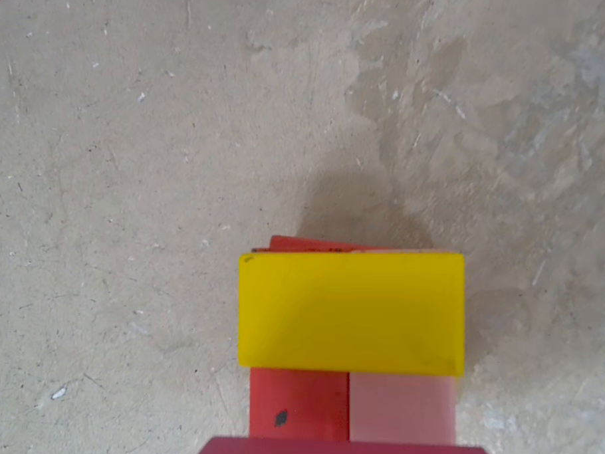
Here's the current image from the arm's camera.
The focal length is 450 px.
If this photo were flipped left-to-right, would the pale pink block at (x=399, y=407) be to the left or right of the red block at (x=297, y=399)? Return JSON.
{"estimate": "left"}
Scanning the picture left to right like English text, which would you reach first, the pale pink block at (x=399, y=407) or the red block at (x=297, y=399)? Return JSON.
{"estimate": "the red block"}
